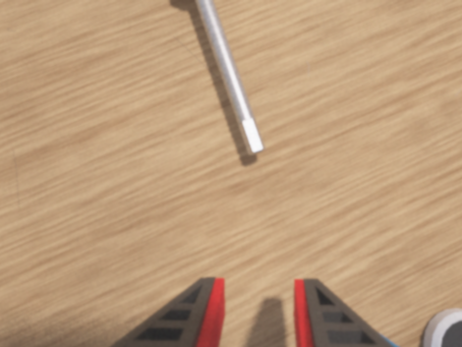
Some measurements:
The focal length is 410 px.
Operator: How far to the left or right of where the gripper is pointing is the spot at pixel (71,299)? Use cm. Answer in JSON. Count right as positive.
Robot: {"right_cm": -5.7}
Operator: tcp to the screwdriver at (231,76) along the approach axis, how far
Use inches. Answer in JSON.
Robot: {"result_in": 1.3}
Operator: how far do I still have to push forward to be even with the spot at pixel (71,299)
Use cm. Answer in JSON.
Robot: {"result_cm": 1.5}
